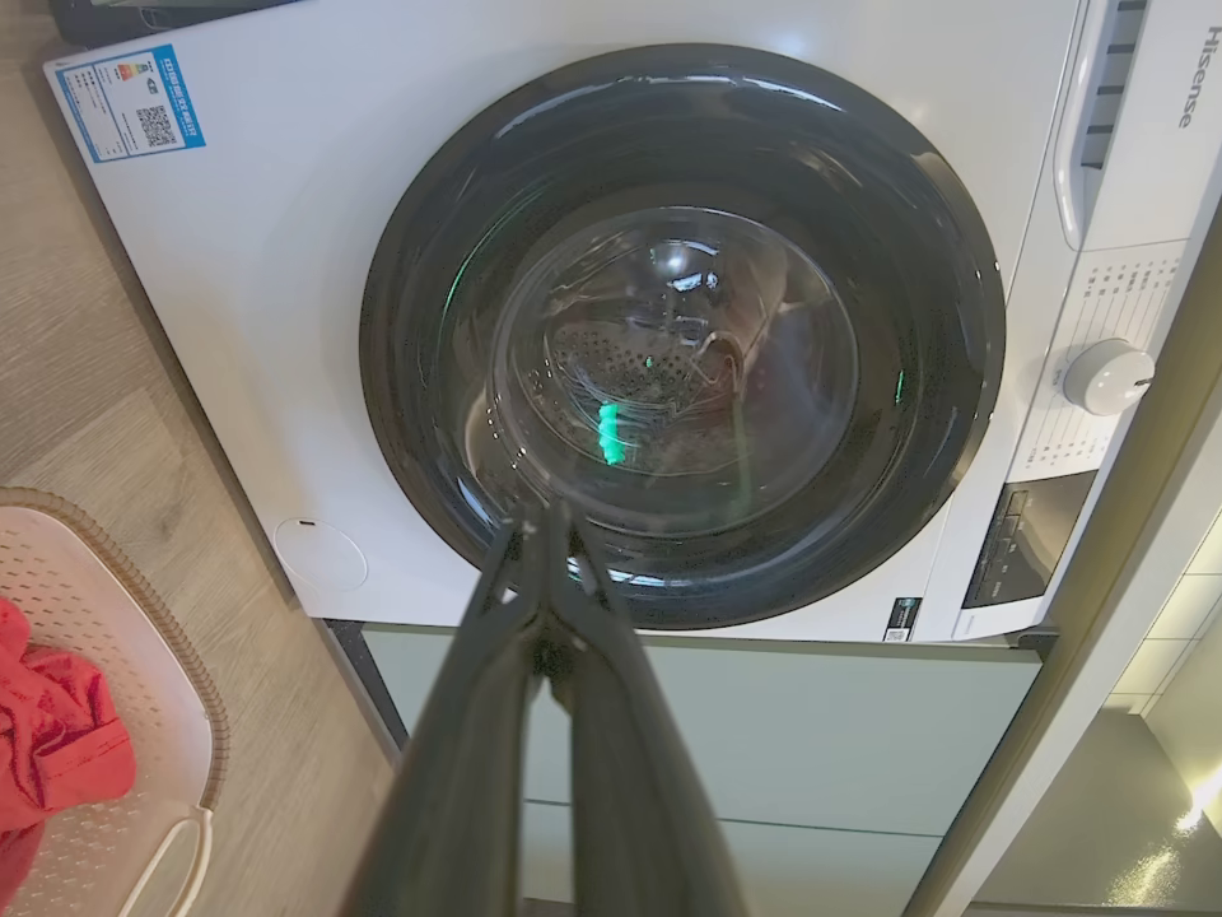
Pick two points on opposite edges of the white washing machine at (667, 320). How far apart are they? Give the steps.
Actual size ≈ 80.5 cm
Endpoints: (161, 320), (1167, 320)
Apparent size = 1167 - 161 = 1006 px
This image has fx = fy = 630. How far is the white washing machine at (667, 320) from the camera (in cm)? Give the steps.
Distance = focal length · actual size / apparent size = 630 · 80.5 / 1006 = 50.4 cm
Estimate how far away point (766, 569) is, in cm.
57.2
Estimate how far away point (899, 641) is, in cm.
64.2
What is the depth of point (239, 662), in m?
0.696
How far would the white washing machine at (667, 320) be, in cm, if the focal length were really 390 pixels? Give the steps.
Distance = focal length · actual size / apparent size = 390 · 80.5 / 1006 = 31.2 cm
